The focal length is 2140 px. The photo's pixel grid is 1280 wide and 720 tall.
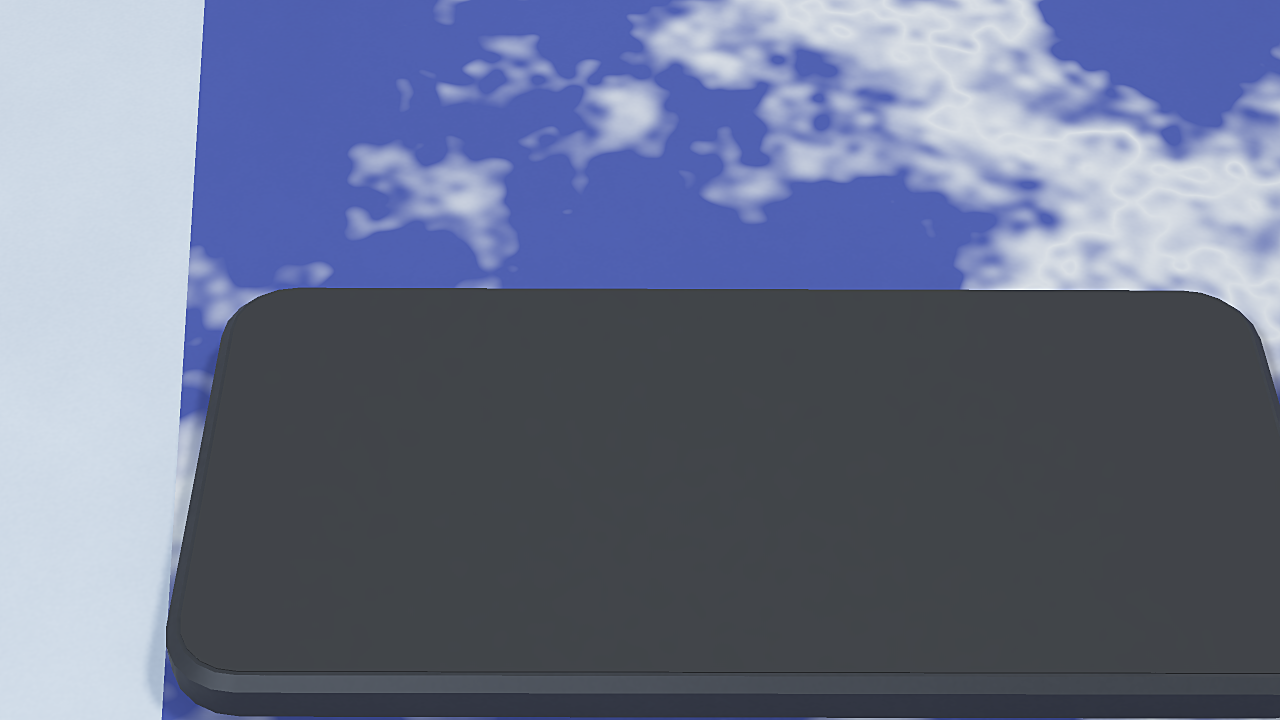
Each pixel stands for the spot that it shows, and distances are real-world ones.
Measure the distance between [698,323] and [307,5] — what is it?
108 mm

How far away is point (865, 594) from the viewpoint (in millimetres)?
269

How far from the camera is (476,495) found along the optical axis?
0.280m

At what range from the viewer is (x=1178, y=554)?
0.274 metres

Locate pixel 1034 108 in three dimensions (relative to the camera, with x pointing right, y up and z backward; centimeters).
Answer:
(6.4, 4.1, -35.0)

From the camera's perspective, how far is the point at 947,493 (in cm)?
28.1

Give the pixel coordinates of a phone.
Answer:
[734, 506]

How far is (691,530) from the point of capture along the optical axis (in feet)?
0.905

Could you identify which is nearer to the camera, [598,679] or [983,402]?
[598,679]

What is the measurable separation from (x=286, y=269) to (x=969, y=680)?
0.123 metres

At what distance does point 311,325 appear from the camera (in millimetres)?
302

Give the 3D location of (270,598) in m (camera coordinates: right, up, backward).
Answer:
(-0.046, -0.030, -0.268)

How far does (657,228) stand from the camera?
12.94 inches

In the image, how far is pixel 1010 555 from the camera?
273mm

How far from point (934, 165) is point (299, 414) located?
11.2 centimetres

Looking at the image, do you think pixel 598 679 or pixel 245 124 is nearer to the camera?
pixel 598 679

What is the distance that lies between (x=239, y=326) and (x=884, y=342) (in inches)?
3.57

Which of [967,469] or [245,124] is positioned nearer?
[967,469]
